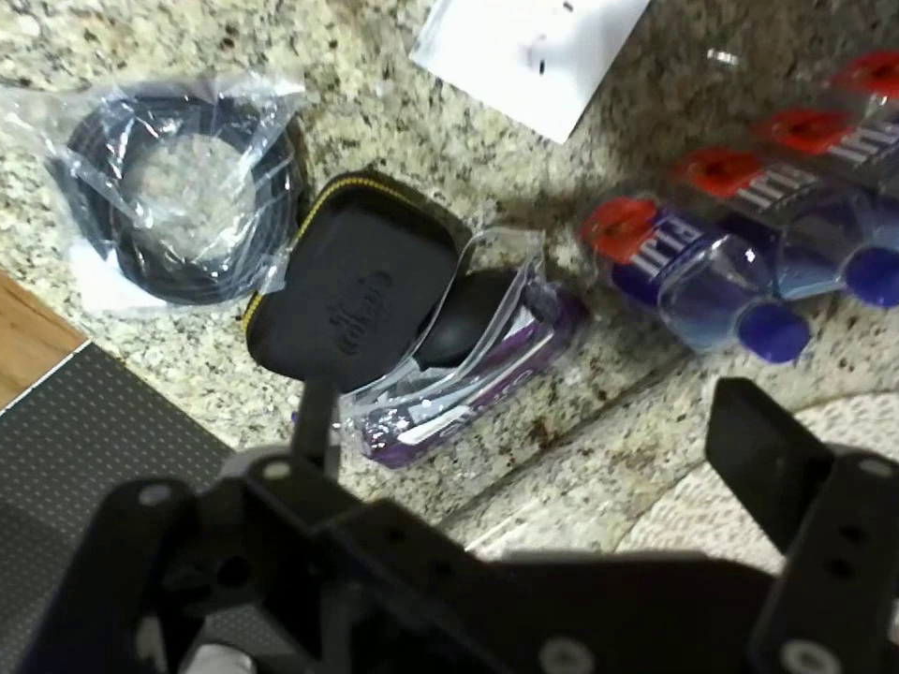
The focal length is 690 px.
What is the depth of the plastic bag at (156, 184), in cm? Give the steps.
Physical span ≈ 13.2 cm
Opposite edges: (149, 82), (165, 307)
Span in pixels = √((165 - 149)² + (307 - 82)²) = 226 px
Depth = focal length · physical span / span in pixels = 690 · 13.2 / 226 = 40.3 cm
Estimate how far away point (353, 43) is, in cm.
40.6
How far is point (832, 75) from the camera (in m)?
0.50
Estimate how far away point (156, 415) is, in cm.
151.7
